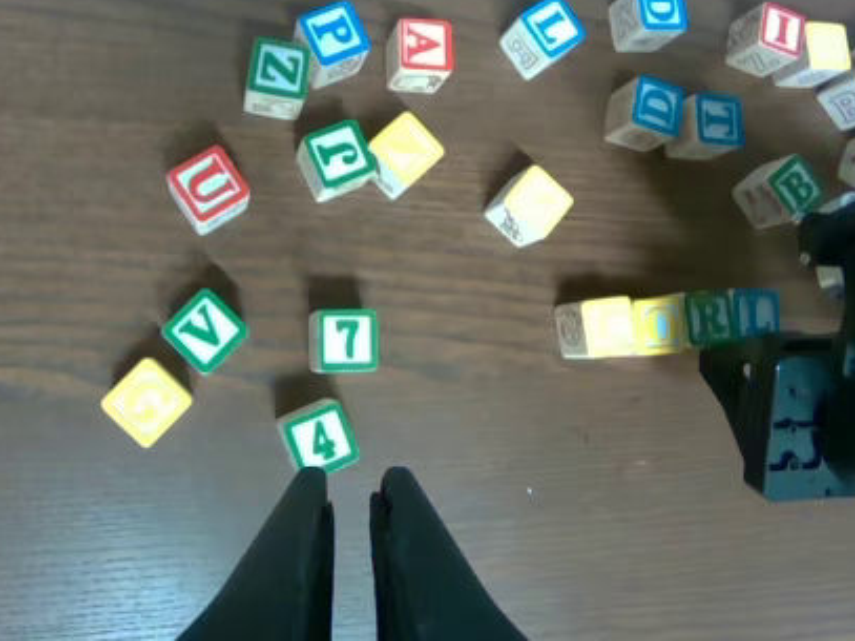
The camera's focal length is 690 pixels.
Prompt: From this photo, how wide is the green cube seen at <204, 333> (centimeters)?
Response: 3.1 centimeters

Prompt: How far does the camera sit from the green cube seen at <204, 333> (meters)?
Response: 0.321 meters

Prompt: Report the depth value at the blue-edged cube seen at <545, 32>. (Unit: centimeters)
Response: 38.1 centimeters

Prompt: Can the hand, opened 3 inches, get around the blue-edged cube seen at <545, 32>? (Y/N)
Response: Y

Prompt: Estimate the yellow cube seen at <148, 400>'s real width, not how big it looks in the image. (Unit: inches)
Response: 1.2 inches

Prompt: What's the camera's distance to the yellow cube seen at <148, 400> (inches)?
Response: 12.3 inches

